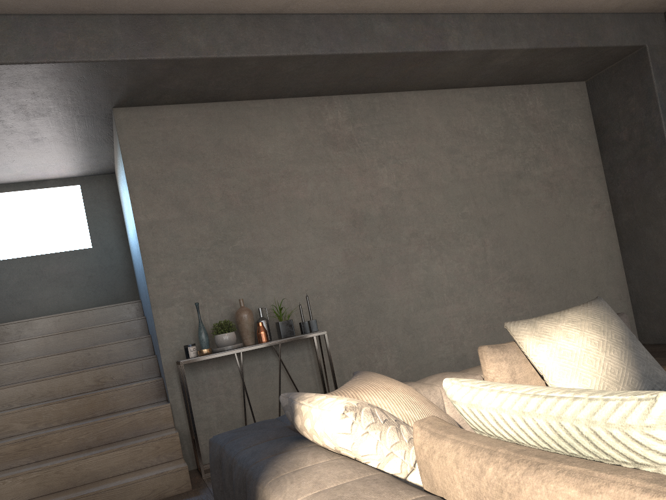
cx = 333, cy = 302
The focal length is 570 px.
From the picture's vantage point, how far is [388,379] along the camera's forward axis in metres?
2.15

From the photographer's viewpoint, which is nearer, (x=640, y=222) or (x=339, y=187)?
(x=339, y=187)

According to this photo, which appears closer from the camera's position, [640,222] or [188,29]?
[188,29]

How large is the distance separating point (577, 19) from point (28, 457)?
18.1ft

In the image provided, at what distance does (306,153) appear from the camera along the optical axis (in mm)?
4782

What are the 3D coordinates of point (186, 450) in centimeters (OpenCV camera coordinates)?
(-108, 110, 426)

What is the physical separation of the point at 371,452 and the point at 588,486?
68 cm

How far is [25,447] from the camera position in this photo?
3.88 meters

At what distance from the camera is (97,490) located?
3.50 metres

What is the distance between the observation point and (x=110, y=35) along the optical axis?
3600 mm

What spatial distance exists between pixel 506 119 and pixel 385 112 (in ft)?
4.22

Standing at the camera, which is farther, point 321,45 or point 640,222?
point 640,222

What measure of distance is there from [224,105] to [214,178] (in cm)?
60

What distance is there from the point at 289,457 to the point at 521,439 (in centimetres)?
73

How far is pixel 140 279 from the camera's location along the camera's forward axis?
16.5ft

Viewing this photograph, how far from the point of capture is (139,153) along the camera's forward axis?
4.32m

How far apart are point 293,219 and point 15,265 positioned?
282 centimetres

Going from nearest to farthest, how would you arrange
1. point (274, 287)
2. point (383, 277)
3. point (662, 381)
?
point (662, 381)
point (274, 287)
point (383, 277)

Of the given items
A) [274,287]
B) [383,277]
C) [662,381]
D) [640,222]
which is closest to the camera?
[662,381]

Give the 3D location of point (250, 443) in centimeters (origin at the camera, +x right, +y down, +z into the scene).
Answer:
(-26, 45, 183)

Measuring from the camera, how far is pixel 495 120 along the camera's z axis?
5.47 metres

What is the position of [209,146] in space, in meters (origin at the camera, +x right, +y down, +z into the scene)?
(-0.97, -1.23, 4.51)

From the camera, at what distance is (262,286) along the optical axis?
15.0 ft
